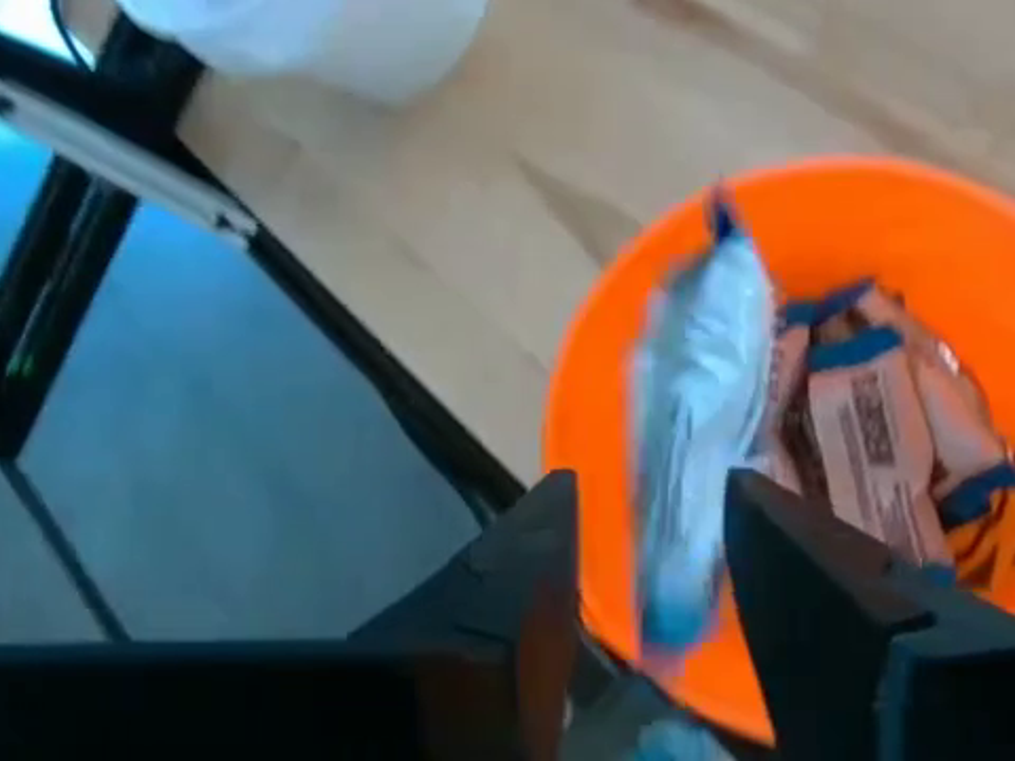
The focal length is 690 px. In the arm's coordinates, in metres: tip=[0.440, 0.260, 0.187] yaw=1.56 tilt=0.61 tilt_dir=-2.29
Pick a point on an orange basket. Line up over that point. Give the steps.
Orange basket: pixel (994, 267)
Going straight down, the gripper lands at: (816, 445)
Gap right in the picture ≈ 0.051 m
Gap up in the picture ≈ 0.049 m
Picture right, in the arm's axes = (cos(yaw), sin(yaw)) = (cos(1.56), sin(1.56)) = (0.011, 1.000)
Picture up, in the arm's axes = (-sin(yaw), cos(yaw)) = (-1.000, 0.011)
Move = gap right * picture right + gap up * picture up = 0.051 * (0.011, 1.000) + 0.049 * (-1.000, 0.011) = (-0.048, 0.052) m
Goal = tip + move = (0.440, 0.260) + (-0.048, 0.052) = (0.392, 0.312) m
Distance to move = sqrt((-0.048)^2 + 0.052^2) = 0.071 m
Lined up before moving (within 0.02 m)? 0.071 >= 0.02, so no
